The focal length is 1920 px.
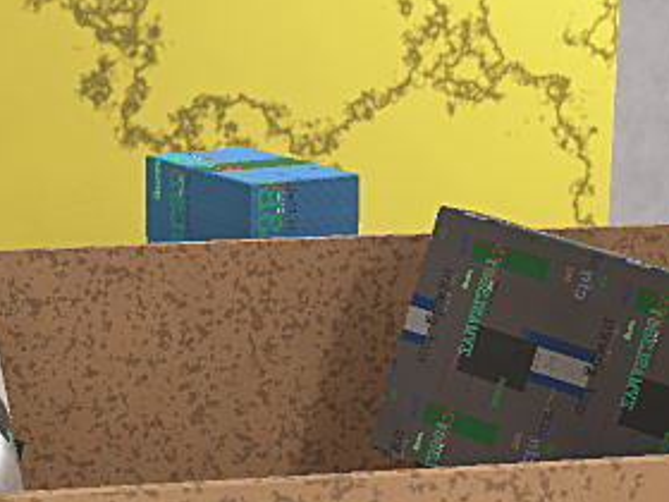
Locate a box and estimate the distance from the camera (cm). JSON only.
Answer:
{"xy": [624, 359], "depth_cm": 65.7}

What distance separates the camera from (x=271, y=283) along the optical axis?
745 mm

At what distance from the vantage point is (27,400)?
2.392ft

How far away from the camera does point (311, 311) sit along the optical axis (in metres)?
0.75

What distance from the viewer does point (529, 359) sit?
67.0 centimetres
